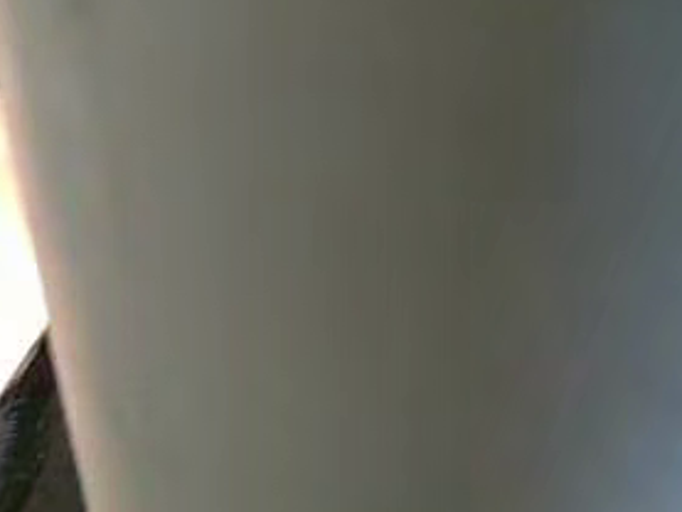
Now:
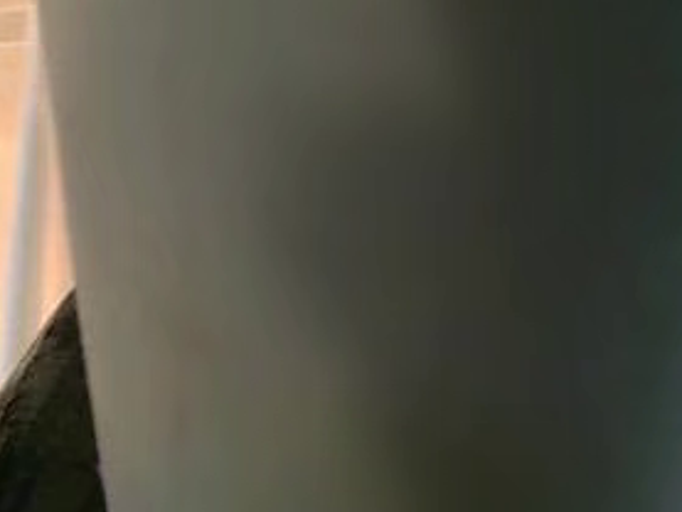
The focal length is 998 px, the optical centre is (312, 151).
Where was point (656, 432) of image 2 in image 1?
out of view
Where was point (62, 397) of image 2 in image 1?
on the gripper
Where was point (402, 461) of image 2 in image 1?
out of view
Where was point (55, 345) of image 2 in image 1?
on the gripper
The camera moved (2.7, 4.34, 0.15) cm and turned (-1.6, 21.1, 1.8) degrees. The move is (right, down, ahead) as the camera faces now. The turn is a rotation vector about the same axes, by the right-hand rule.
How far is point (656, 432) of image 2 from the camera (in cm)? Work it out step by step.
Match in image 1: out of view, so can't triangulate
Depth by eye ≈ 5.4 cm
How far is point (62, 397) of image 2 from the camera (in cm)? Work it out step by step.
Match in image 1: it moves with the camera, so can't triangulate
Depth by eye ≈ 6.6 cm
